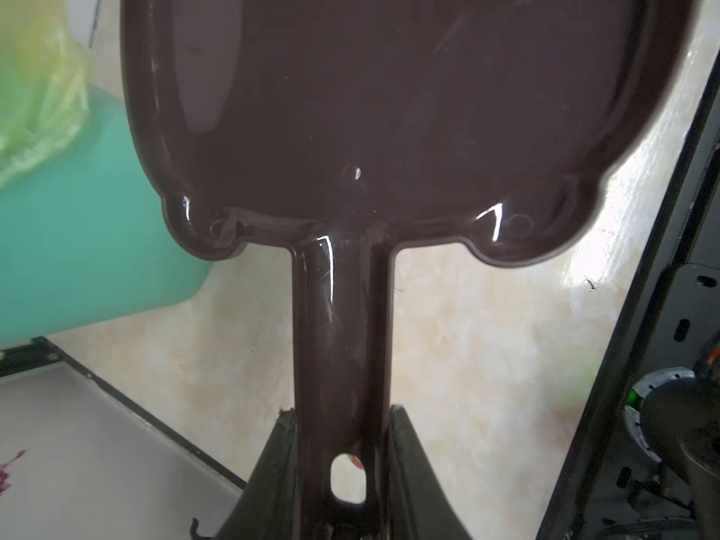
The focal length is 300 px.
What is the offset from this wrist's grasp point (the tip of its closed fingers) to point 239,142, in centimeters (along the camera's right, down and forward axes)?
(-3.4, -8.9, 0.4)

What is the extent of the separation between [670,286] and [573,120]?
23.1cm

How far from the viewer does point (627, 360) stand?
0.788 feet

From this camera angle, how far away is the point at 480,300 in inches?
10.93

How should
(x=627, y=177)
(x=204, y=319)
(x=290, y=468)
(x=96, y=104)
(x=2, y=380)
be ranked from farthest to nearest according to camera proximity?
(x=2, y=380)
(x=204, y=319)
(x=627, y=177)
(x=96, y=104)
(x=290, y=468)

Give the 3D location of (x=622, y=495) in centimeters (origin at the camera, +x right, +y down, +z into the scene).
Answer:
(20.9, 16.9, 26.5)

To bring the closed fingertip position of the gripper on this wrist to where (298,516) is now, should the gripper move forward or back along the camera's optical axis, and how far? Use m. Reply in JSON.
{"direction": "back", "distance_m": 0.029}

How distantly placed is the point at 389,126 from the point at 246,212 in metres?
0.05

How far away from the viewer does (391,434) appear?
0.257 ft

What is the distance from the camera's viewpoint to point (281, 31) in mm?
96

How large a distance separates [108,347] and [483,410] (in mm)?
493

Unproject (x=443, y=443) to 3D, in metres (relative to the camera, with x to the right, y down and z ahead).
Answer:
(0.076, 0.150, 0.291)

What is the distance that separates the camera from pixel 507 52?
9.0 centimetres

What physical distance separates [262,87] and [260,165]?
2.5 centimetres

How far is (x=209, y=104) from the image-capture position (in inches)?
3.93

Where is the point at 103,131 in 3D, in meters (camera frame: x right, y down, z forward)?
(-0.176, -0.089, 0.190)

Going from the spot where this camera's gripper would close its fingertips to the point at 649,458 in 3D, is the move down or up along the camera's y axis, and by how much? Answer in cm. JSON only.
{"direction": "down", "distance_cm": 3.8}

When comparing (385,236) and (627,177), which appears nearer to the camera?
(385,236)

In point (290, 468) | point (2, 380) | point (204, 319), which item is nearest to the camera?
point (290, 468)

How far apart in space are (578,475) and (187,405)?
41.5cm

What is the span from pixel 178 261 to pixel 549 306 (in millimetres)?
350

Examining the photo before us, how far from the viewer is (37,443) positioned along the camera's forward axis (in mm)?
373

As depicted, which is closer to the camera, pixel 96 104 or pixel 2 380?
pixel 96 104

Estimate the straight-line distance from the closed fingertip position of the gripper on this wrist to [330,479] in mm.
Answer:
28

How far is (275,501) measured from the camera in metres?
0.06

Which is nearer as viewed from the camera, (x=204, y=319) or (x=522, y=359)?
(x=522, y=359)

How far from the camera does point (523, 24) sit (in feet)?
0.29
